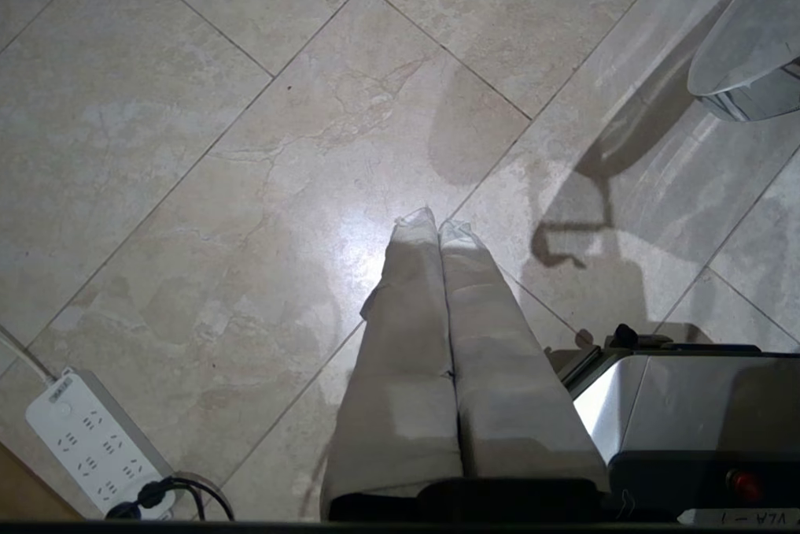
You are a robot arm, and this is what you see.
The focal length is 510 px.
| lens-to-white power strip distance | 69.9 centimeters |
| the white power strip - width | 10.7 centimeters |
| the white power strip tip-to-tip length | 19.1 centimeters |
